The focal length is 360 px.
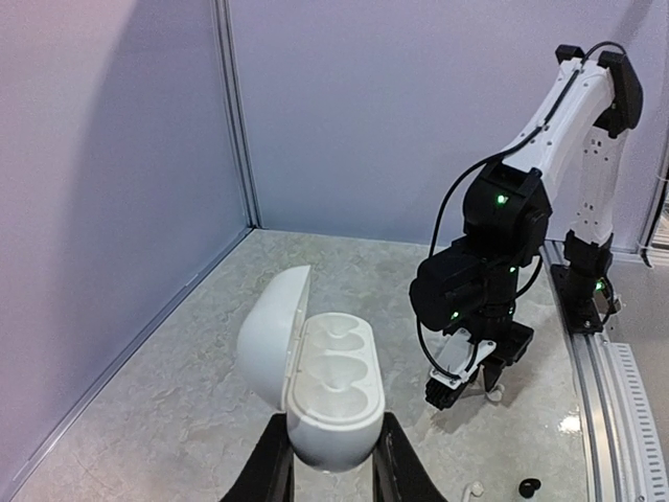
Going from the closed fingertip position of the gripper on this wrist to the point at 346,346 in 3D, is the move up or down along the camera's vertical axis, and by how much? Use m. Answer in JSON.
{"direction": "up", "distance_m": 0.024}

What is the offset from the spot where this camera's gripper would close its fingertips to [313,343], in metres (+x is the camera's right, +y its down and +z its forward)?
(-0.006, -0.025, 0.007)

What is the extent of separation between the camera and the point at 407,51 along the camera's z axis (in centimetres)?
64.1

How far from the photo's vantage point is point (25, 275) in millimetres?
372

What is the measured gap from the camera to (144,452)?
0.375 metres

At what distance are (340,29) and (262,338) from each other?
2.463 feet

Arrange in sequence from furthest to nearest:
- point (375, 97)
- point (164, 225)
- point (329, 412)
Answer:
point (375, 97), point (164, 225), point (329, 412)

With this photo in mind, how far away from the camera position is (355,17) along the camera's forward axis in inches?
24.97

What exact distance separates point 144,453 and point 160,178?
487mm

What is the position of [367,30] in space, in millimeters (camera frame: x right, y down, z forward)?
(74, -446, 643)

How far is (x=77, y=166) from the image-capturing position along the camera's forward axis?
445 mm

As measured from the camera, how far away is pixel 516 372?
1.468 ft

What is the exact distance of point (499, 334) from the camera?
0.367 meters

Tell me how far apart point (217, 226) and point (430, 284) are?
2.090 ft

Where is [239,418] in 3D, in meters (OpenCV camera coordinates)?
(-0.123, 0.232, 0.429)

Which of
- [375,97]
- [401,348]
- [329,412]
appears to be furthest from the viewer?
[375,97]

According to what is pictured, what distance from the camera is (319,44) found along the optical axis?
0.689 metres

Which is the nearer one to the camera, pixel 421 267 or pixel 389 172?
pixel 421 267

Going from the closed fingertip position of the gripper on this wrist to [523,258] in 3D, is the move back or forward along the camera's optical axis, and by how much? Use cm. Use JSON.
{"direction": "forward", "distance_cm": 21.3}

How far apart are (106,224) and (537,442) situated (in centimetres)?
71.6

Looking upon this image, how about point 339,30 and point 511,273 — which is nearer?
point 511,273

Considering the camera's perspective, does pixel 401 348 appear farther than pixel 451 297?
Yes

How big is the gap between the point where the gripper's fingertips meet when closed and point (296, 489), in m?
0.335

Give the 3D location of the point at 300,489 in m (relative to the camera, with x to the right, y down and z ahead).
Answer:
(-0.035, 0.276, 0.338)

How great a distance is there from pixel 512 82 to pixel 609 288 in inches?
17.33

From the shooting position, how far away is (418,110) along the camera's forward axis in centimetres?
69.8

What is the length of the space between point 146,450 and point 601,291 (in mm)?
782
